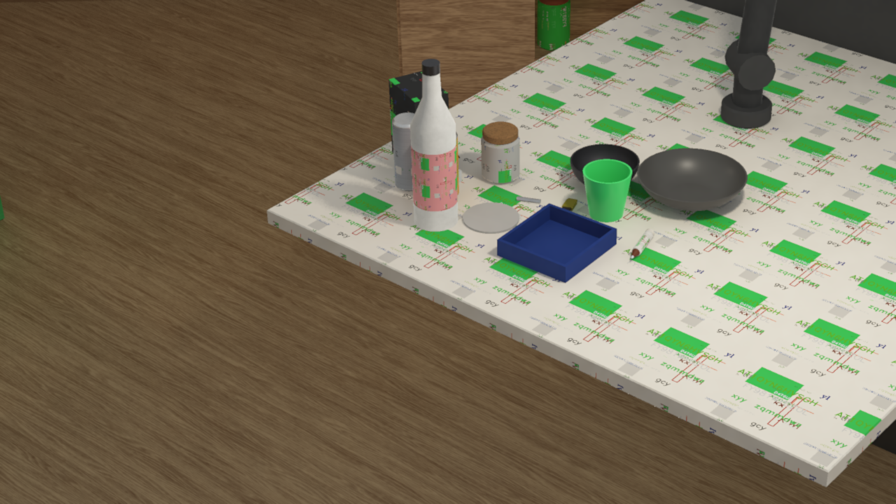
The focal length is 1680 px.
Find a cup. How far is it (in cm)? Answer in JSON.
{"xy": [607, 189], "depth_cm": 283.0}
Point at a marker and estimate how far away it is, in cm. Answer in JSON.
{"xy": [642, 242], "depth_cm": 279.2}
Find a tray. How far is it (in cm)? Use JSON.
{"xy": [556, 242], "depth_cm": 282.1}
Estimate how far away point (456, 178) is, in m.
2.847
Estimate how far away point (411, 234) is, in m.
2.859
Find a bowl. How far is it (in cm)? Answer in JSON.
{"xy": [691, 178], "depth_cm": 298.4}
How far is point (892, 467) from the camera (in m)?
3.761
